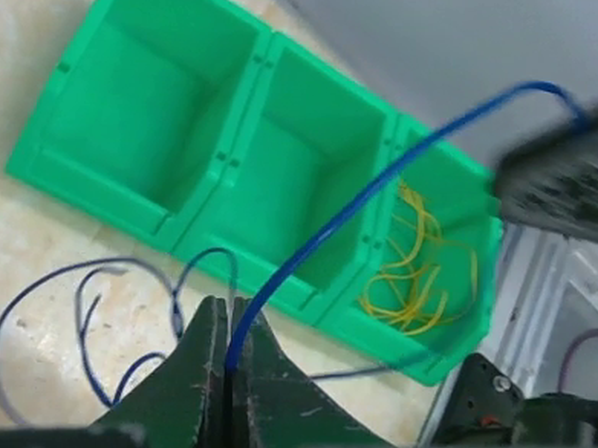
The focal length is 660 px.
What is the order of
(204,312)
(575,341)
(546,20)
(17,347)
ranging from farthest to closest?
(575,341) → (546,20) → (17,347) → (204,312)

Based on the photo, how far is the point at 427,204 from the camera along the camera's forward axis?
2.029ft

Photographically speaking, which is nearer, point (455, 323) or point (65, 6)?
point (65, 6)

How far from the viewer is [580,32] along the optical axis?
1.947ft

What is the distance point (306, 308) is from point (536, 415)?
0.17m

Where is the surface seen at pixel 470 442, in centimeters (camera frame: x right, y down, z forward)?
(13.7, 17.8, 55.0)

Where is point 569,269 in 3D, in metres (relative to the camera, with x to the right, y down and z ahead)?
(0.285, 0.049, 0.732)

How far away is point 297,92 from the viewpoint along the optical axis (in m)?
0.53

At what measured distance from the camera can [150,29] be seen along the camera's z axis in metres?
0.51

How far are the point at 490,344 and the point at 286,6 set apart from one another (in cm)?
36.8

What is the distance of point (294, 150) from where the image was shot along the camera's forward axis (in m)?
0.57

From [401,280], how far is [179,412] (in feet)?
1.68

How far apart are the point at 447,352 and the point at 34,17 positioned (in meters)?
0.40

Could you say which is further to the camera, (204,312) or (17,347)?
(17,347)

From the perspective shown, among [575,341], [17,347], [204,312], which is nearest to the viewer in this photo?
[204,312]

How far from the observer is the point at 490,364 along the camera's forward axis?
24.12 inches

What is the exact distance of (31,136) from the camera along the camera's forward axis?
1.281 feet

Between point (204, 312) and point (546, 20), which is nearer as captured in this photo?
point (204, 312)

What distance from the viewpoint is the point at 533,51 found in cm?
62.5

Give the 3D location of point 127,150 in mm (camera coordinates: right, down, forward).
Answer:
(-128, -54, 481)

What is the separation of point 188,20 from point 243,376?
435 millimetres

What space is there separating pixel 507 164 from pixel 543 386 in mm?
550

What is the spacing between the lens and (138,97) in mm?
502
